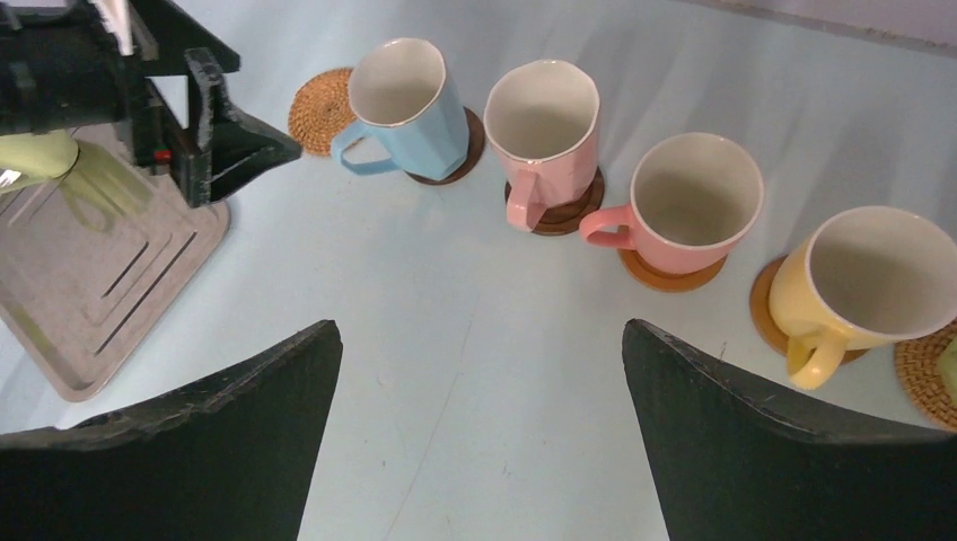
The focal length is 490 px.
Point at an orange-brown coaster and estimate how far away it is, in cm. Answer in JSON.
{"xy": [459, 171], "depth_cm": 47.3}
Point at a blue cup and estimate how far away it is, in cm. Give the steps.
Position in the image: (403, 96)
Edges: (350, 104), (464, 111)
Size in the image = √((464 − 350)² + (111 − 104)²) = 114 px
Actual size ≈ 9.3 cm
Depth = focal length × actual size / size in the image = 490 × 9.3 / 114 = 40.0 cm
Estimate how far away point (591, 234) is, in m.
0.358
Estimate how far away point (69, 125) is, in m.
0.249
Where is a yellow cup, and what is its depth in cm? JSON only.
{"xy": [866, 281], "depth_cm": 32.9}
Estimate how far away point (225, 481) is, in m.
0.084
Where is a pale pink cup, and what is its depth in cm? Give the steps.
Position in the image: (543, 104)
Edges: (530, 64), (564, 203)
Size in the image = √((564 − 530)² + (203 − 64)²) = 143 px
Actual size ≈ 10.9 cm
Depth = focal length × actual size / size in the image = 490 × 10.9 / 143 = 37.3 cm
